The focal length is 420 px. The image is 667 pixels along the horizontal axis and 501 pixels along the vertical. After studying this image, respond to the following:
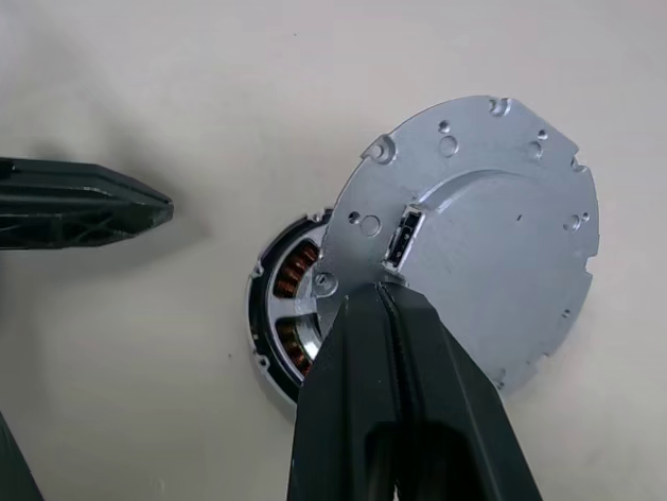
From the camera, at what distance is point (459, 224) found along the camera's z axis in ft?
0.334

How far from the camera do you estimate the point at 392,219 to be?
0.101 metres

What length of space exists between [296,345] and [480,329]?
0.201ft

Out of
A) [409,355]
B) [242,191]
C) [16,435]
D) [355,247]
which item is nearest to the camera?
[409,355]

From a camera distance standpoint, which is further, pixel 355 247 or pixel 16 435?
pixel 16 435

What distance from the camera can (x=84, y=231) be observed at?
5.76 inches

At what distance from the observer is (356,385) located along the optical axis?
2.41 inches

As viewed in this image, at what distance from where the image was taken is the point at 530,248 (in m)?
0.111

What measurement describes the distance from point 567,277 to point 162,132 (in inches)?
7.83

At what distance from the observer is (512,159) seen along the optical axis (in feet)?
0.347

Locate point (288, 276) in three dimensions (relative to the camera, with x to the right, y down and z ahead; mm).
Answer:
(-16, 9, 153)

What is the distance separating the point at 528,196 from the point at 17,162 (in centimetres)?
16.1

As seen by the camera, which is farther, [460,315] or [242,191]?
[242,191]

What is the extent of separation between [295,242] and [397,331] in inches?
3.60

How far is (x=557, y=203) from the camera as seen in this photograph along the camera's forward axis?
0.367 ft

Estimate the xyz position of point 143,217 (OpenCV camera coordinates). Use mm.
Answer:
(-71, -13, 157)

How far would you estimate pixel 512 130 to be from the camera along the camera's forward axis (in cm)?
10.4

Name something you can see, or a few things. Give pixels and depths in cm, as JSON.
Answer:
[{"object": "dull grey round metal lid", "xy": [483, 235], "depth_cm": 10.5}]
